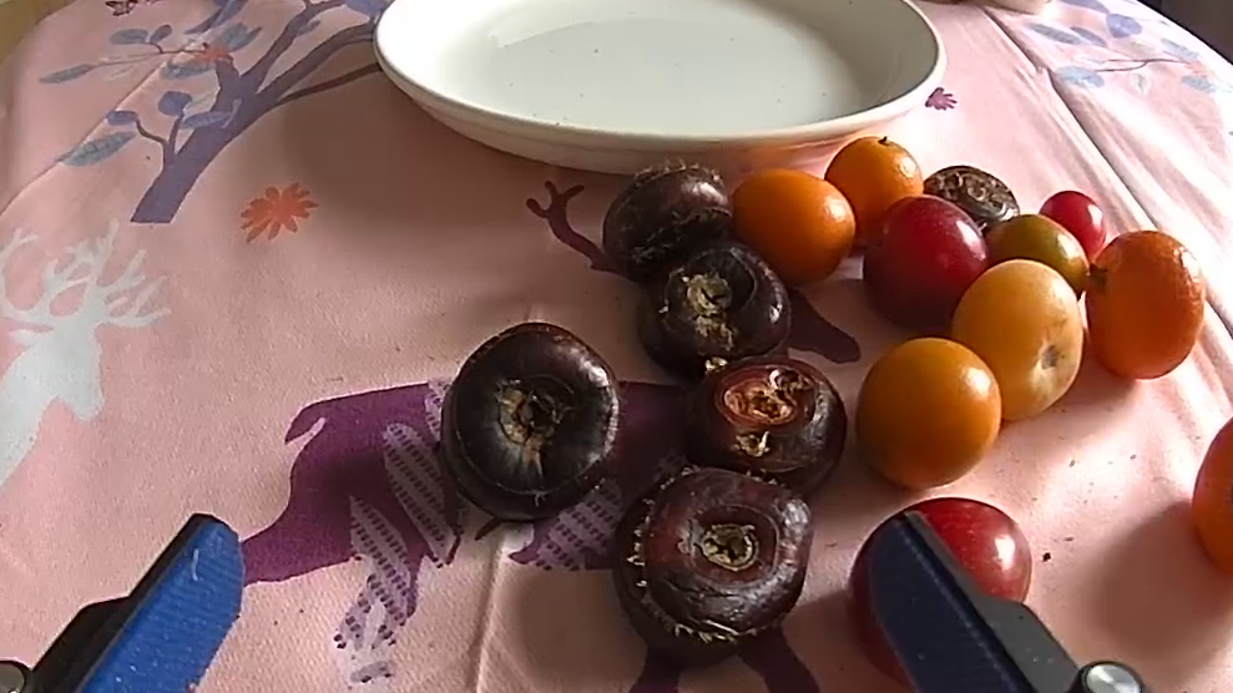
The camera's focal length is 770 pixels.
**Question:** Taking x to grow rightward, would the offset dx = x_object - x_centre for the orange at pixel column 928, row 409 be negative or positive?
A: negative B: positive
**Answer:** B: positive

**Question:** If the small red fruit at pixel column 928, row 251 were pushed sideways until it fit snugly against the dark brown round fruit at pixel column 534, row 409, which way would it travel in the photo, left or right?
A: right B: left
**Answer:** B: left

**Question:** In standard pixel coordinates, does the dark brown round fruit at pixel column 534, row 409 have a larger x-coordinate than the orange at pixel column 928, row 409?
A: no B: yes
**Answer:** A: no

